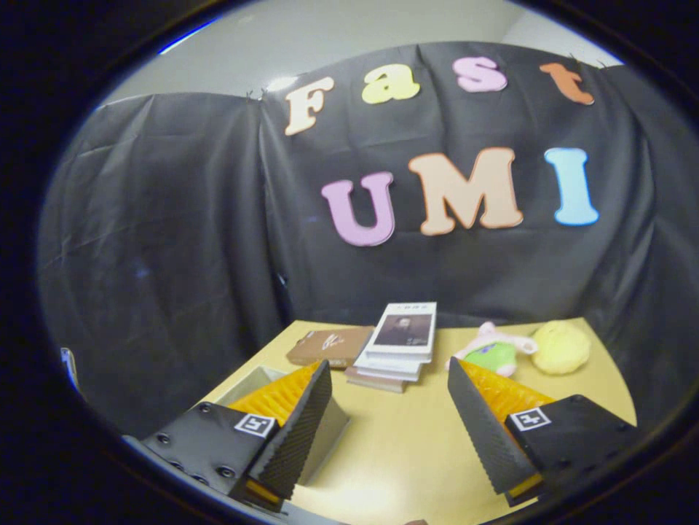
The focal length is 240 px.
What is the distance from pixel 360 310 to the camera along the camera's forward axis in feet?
3.432

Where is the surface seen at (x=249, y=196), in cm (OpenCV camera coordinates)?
(-46.4, -33.9, 98.4)

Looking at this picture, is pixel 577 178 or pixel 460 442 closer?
pixel 460 442

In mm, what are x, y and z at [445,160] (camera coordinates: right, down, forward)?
(307, -398, 687)

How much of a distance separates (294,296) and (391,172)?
769 millimetres

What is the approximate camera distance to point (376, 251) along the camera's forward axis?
0.935 m

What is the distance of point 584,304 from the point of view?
1.768 ft

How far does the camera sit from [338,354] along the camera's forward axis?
2.028ft

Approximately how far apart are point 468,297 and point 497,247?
24.4cm

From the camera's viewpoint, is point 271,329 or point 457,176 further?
point 271,329

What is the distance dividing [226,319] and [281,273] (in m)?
0.373

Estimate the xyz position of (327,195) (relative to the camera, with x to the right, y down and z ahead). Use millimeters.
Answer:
(-99, -318, 954)

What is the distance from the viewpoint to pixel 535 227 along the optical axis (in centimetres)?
60.3

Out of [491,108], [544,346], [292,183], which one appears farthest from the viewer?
[292,183]

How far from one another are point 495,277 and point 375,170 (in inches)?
24.66

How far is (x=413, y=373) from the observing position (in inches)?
18.83

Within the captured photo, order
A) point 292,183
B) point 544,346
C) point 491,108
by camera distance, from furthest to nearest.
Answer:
point 292,183 > point 491,108 > point 544,346

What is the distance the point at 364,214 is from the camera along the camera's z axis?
2.979 ft

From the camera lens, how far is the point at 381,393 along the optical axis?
0.508 m

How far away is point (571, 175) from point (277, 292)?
134.2 cm

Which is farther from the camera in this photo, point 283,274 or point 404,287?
point 283,274

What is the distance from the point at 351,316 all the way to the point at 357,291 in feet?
0.508

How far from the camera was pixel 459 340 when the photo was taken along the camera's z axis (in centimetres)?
65.3
